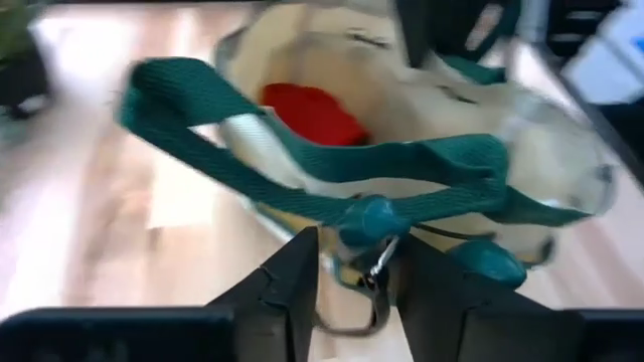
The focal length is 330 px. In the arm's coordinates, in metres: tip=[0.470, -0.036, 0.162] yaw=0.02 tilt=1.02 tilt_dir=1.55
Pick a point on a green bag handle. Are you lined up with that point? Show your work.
Green bag handle: at (179, 97)
Where the gripper would land if lowered straight down: (355, 240)
Offset right in the picture ≈ -0.057 m
Offset up in the picture ≈ 0.031 m
Picture right, in the arm's axes = (cos(yaw), sin(yaw)) = (cos(0.02), sin(0.02)) = (1.000, 0.020)
Picture up, in the arm's axes = (-sin(yaw), cos(yaw)) = (-0.020, 1.000)
Move = offset right × picture right + offset up × picture up = -0.057 × (1.000, 0.020) + 0.031 × (-0.020, 1.000) = (-0.058, 0.030) m
New position = tip + move = (0.470, -0.036) + (-0.058, 0.030) = (0.412, -0.006) m
Distance to move = √((-0.058)² + 0.030²) = 0.065 m
Lined up (within 0.02 m)? 0.065 ≥ 0.02, so no
